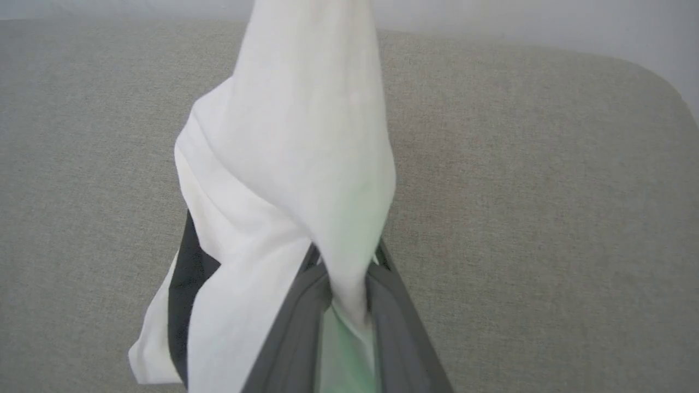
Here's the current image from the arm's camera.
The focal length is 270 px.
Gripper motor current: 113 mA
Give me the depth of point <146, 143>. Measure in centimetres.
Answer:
about 23.7 cm
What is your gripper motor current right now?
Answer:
113 mA
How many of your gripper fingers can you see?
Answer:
Two fingers.
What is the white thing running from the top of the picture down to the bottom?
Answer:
It is a piece of white cloth with a dark part on its left side.
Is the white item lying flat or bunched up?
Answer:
It is bunched up, with folds in it.
